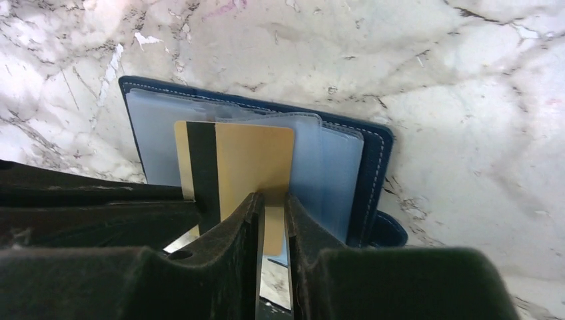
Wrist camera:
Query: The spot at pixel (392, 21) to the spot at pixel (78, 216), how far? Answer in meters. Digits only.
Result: 0.139
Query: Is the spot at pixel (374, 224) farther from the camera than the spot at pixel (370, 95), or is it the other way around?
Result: spot at pixel (374, 224)
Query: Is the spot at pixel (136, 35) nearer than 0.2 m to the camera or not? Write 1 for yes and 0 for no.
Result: 1
